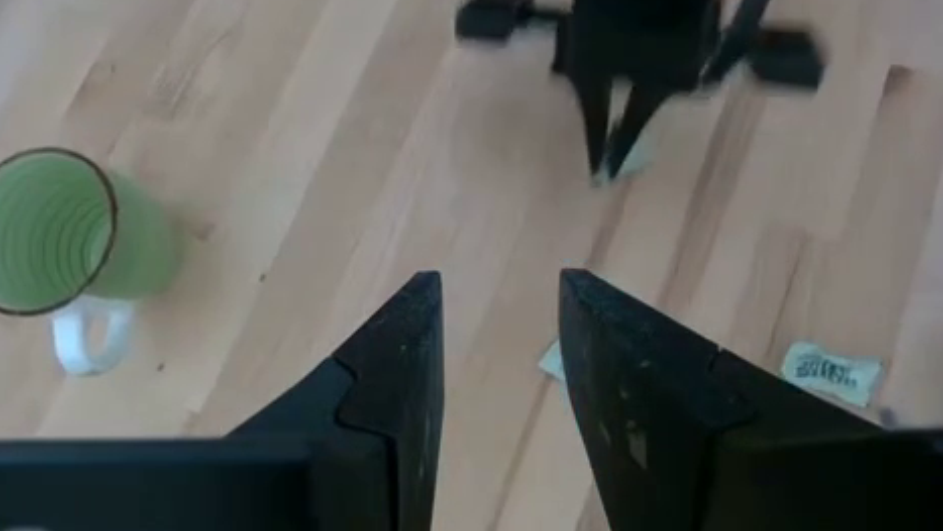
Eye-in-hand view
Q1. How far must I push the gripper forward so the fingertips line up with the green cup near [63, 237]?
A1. 26.4 centimeters forward.

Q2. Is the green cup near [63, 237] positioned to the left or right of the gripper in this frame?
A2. left

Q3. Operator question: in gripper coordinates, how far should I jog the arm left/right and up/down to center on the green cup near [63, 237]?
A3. 23.9 centimeters left, 11.6 centimeters down.

